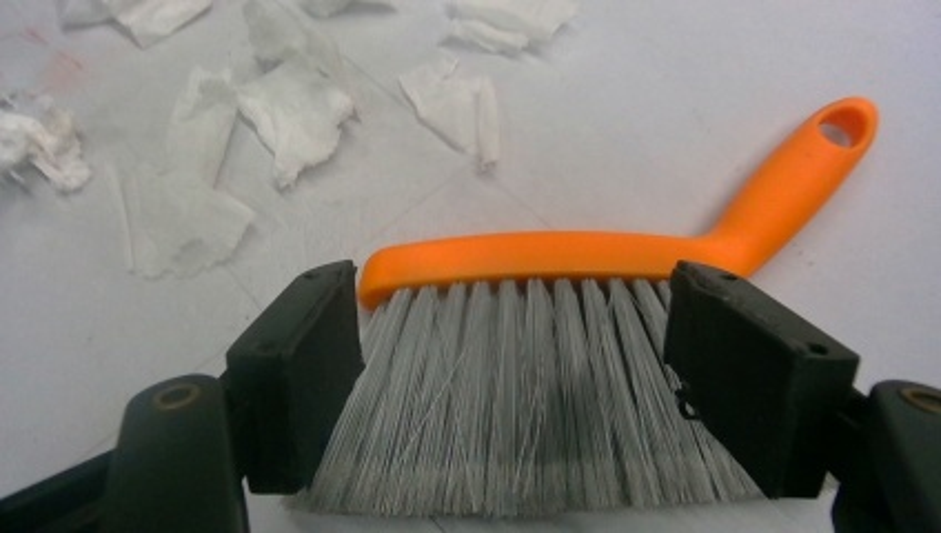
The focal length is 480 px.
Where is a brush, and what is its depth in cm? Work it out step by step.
Pixel: (511, 418)
Edge pixels: (558, 232), (647, 504)
Size in the image = √((647 - 558)² + (504 - 232)²) = 286 px
True size ≈ 7.8 cm
Depth = focal length · true size / size in the image = 480 · 7.8 / 286 = 13.1 cm
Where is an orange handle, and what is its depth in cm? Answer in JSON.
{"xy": [797, 176], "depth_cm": 16.5}
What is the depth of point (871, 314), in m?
0.16
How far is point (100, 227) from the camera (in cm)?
16.8
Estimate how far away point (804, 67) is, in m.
0.21
